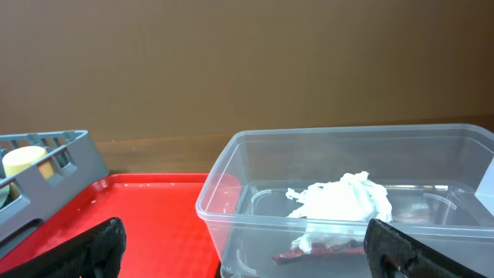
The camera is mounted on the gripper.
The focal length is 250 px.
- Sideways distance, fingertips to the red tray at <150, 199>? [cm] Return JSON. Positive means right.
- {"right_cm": -16.4}
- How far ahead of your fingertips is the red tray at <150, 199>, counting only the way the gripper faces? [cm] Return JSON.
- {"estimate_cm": 27.2}
